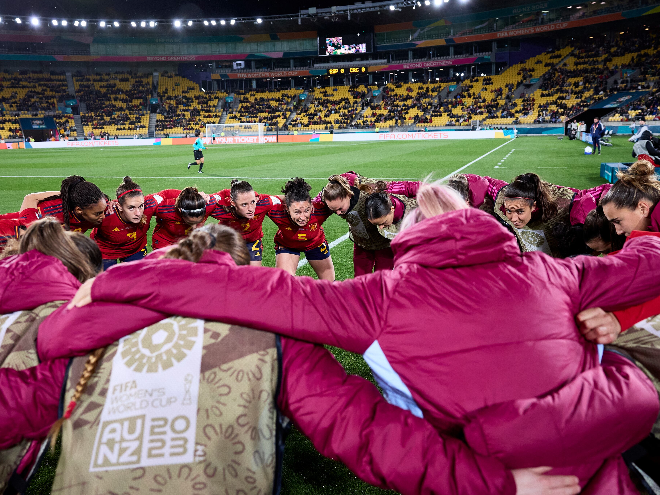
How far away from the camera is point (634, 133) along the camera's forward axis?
98.6ft

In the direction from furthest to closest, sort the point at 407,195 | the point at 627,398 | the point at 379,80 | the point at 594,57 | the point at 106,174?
the point at 379,80 > the point at 594,57 > the point at 106,174 > the point at 407,195 > the point at 627,398

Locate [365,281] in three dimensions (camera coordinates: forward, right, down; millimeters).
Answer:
(1542, 117, 115)

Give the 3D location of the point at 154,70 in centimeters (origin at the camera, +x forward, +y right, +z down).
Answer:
(5763, -2348, -2355)

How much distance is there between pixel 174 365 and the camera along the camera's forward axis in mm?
1404

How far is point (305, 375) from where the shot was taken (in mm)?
1452

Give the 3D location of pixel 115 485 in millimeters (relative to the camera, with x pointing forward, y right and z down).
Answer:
(1330, -637, 703)

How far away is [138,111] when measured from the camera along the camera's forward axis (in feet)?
166

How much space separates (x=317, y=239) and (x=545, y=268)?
3949 millimetres

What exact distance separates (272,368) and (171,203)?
13.6 ft

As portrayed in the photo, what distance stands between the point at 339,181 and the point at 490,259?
3.18 m

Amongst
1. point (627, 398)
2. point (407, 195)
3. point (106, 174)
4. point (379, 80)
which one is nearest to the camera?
point (627, 398)

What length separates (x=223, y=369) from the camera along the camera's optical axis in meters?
1.42

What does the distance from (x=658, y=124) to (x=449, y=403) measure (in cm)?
3774

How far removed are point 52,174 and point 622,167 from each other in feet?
59.1

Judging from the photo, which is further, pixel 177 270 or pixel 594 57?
pixel 594 57

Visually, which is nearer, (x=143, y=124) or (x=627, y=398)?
(x=627, y=398)

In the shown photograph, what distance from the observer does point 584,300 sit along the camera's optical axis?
1.59m

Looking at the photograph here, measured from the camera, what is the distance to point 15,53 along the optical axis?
48.6 m

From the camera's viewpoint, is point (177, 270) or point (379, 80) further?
point (379, 80)

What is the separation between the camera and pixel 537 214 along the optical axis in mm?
4227

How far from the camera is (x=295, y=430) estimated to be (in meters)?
3.08

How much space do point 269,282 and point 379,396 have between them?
1.61 feet
